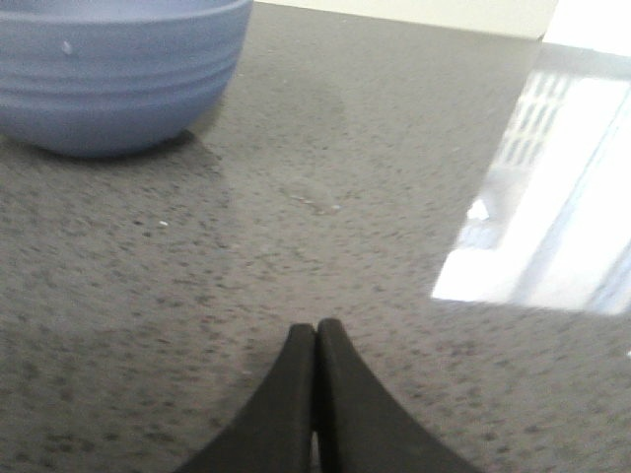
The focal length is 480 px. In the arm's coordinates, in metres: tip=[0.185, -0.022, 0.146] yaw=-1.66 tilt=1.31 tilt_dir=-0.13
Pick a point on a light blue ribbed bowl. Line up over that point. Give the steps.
Light blue ribbed bowl: pixel (105, 78)
Where the gripper would land: (307, 430)
Gap right in the image ≈ -0.078 m
Gap up in the image ≈ 0.096 m
Image right, in the arm's axes = (cos(yaw), sin(yaw)) = (cos(-1.66), sin(-1.66)) = (-0.089, -0.996)
Image up, in the arm's axes = (-sin(yaw), cos(yaw)) = (0.996, -0.089)
Move = gap right × image right + gap up × image up = -0.078 × (-0.089, -0.996) + 0.096 × (0.996, -0.089) = (0.103, 0.069) m
Target = tip + move = (0.185, -0.022) + (0.103, 0.069) = (0.288, 0.047) m
Distance to move = √(0.103² + 0.069²) = 0.124 m
Already lined up (within 0.02 m)? 0.124 ≥ 0.02, so no
